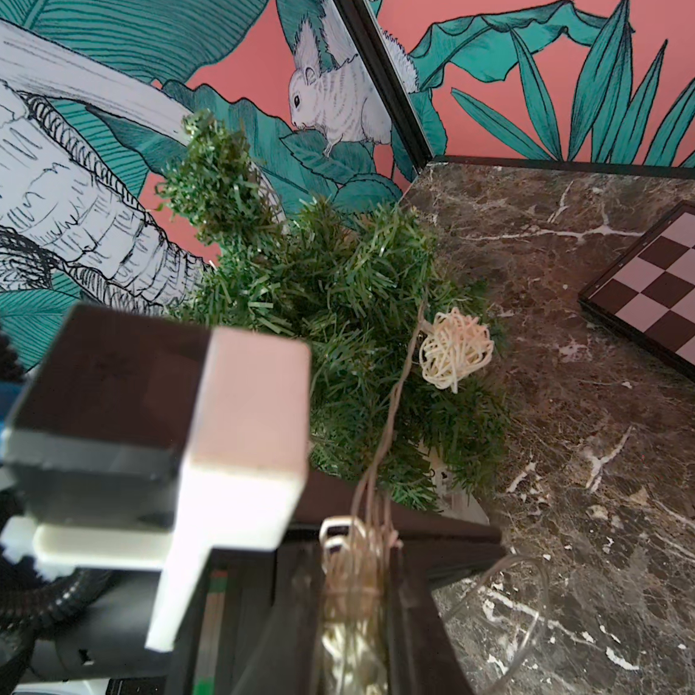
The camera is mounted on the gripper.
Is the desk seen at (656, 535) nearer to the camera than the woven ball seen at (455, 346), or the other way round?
woven ball
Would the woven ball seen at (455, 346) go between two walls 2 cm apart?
no
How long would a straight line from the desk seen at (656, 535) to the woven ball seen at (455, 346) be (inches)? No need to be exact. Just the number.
11
